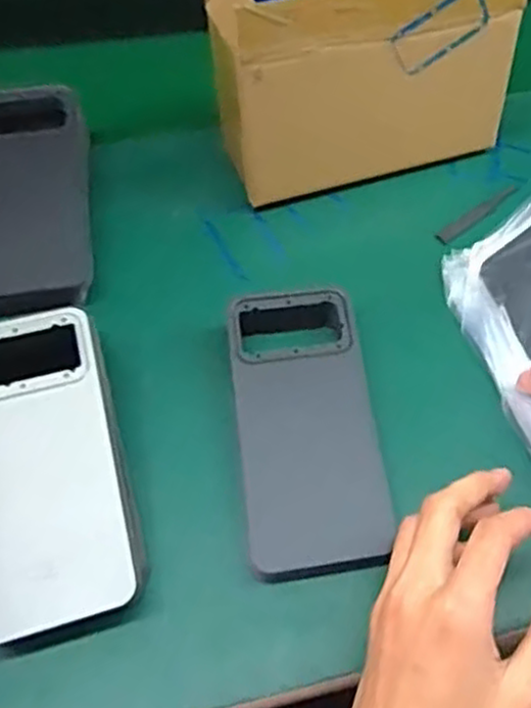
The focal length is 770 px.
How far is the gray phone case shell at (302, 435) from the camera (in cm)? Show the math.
Endpoints: (298, 292), (326, 574)
Actual size ~ 15.6 cm
Apparent size = sqrt((326 - 298)**2 + (574 - 292)**2) = 283 px
Depth = focal length * actual size / apparent size = 770 * 15.6 / 283 = 42.4 cm
